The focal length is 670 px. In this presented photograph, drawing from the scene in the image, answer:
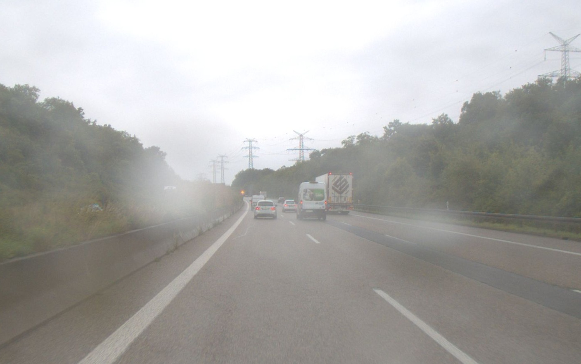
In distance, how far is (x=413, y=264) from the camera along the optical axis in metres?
16.1

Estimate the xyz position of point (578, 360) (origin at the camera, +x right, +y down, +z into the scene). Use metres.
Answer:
(2.81, 1.65, 6.51)

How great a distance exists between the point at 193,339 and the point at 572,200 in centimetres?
3346

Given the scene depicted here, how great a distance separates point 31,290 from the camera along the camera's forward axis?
7.80 metres

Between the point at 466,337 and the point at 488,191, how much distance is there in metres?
44.0

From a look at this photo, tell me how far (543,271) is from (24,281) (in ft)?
35.5

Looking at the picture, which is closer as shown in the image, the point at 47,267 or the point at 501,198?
the point at 47,267

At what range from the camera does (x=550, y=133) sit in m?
48.8

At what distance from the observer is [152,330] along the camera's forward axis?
7.67 metres

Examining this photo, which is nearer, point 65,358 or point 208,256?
point 65,358

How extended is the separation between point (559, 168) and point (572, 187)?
3.80 metres

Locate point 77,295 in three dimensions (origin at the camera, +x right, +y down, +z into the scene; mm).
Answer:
(-3040, 1543, 9457)

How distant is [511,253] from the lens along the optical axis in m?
19.6

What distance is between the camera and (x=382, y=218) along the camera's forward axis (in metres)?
66.0

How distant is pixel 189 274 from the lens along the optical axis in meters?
13.5

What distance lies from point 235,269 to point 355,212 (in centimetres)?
5248

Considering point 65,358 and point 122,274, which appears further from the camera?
point 122,274

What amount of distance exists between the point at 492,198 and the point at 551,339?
43.5 m

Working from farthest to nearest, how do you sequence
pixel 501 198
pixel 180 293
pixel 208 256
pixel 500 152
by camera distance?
1. pixel 500 152
2. pixel 501 198
3. pixel 208 256
4. pixel 180 293

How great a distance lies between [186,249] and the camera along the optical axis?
19910 mm

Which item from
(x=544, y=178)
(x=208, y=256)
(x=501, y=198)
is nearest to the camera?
(x=208, y=256)

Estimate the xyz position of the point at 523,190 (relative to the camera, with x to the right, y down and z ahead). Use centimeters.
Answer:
(1521, 57, 4367)

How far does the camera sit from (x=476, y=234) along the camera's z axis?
2977 centimetres
